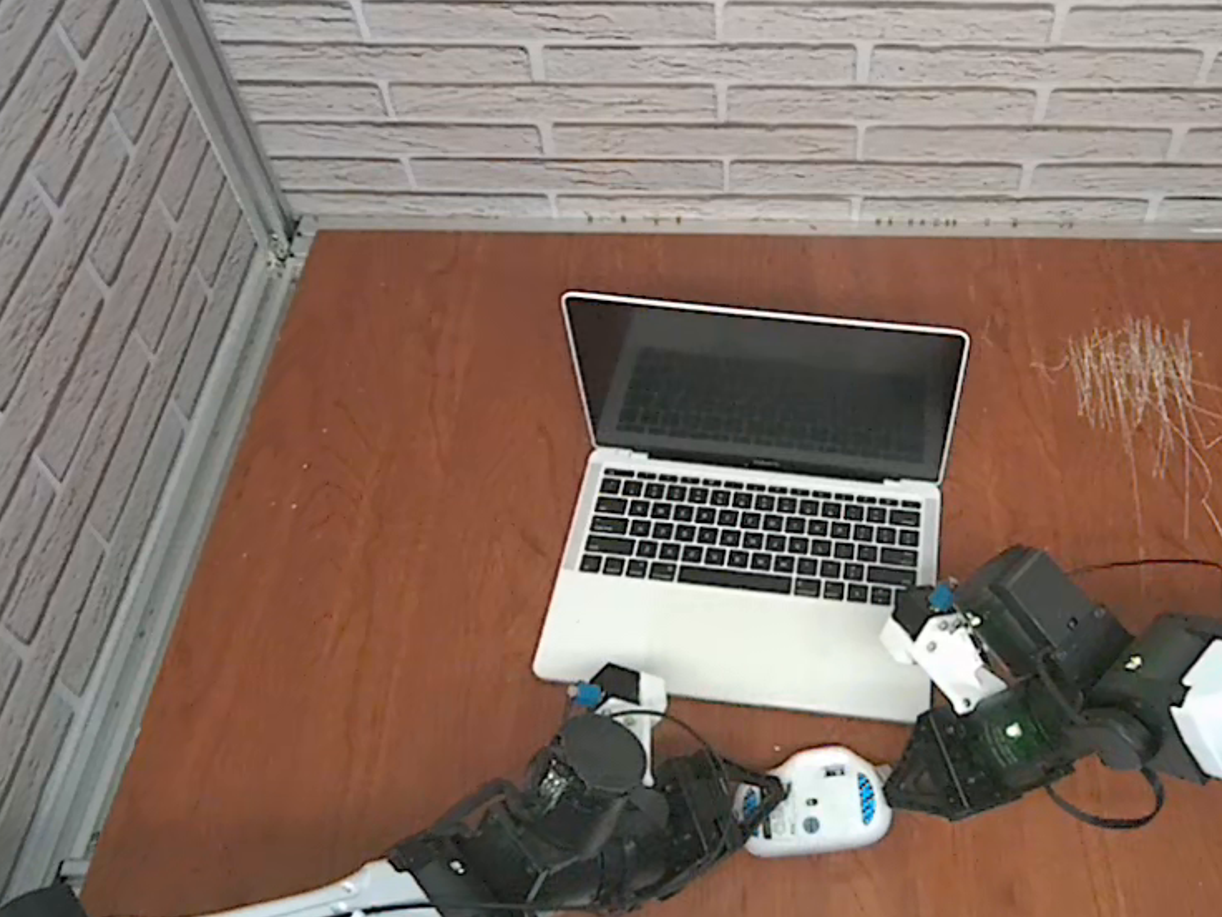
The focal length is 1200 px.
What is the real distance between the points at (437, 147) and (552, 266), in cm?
16.3
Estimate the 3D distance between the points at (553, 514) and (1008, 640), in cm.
45.8
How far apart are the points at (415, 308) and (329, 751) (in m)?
0.44
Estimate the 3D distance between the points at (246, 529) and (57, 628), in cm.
15.4
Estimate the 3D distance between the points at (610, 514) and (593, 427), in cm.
7.7
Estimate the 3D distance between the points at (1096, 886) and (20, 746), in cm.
77.6
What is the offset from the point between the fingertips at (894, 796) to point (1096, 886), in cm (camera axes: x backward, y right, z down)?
-0.2, 14.1, 6.3
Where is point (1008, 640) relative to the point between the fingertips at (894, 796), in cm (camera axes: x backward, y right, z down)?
12.5, 5.7, -13.9
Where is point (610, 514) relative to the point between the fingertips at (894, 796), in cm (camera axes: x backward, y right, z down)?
-17.3, -22.3, -17.2
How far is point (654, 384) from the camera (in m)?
1.09
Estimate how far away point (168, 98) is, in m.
1.07
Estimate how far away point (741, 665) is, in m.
0.94
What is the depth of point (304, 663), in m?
0.94
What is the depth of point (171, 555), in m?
1.04
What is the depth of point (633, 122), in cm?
117.2
